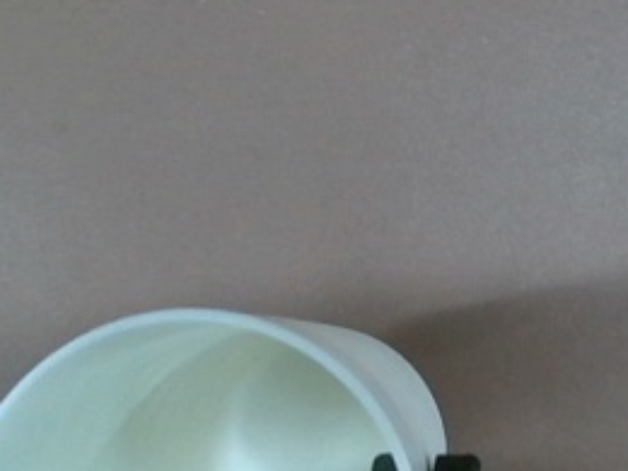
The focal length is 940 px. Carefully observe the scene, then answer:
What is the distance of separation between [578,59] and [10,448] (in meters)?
0.155

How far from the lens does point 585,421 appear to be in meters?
0.232

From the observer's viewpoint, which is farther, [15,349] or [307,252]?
[15,349]

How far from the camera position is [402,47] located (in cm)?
24.4

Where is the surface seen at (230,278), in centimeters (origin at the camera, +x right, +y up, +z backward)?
(-2.1, -1.1, -25.6)

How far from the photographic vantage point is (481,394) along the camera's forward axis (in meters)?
0.239

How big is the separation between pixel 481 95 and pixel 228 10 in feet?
0.239

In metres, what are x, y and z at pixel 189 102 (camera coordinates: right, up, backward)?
(-0.033, 0.036, -0.259)

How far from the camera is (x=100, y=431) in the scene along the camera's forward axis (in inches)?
7.39

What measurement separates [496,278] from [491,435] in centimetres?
4.0

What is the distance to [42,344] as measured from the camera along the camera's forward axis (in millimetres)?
271

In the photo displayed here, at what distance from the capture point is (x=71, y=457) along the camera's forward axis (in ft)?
0.600

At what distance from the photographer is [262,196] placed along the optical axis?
0.254 meters

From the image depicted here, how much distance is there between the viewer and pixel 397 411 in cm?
15.8

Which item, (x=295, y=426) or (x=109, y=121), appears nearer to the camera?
(x=295, y=426)

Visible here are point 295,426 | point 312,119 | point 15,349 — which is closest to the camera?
point 295,426

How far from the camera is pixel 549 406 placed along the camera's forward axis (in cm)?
23.5

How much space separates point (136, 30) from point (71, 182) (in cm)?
4.5

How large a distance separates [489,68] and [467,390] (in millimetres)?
83

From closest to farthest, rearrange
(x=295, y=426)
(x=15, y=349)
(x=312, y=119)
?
(x=295, y=426) → (x=312, y=119) → (x=15, y=349)

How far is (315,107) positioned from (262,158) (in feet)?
0.064

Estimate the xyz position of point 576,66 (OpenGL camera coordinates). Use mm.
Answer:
(67, 44, -232)
